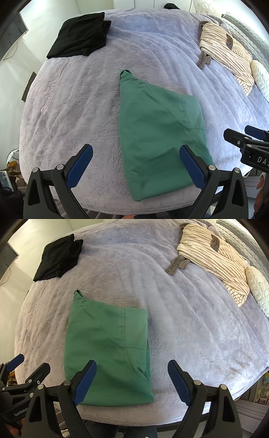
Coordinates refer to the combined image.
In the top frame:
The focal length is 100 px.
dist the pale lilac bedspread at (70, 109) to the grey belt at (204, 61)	693 millimetres
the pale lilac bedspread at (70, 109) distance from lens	345 millimetres
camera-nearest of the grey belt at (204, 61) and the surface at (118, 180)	the surface at (118, 180)
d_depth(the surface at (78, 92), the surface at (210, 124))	55 millimetres
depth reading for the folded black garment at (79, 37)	429 millimetres
